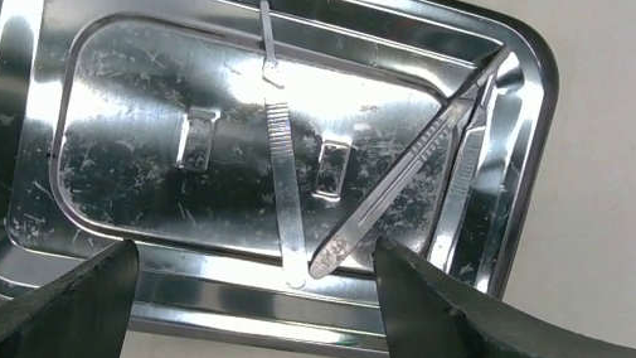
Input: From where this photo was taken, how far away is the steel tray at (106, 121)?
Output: 19.8 centimetres.
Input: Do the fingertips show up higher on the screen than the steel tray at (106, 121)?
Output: No.
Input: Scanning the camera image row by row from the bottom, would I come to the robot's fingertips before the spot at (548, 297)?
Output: No.
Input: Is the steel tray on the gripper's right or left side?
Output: Left.
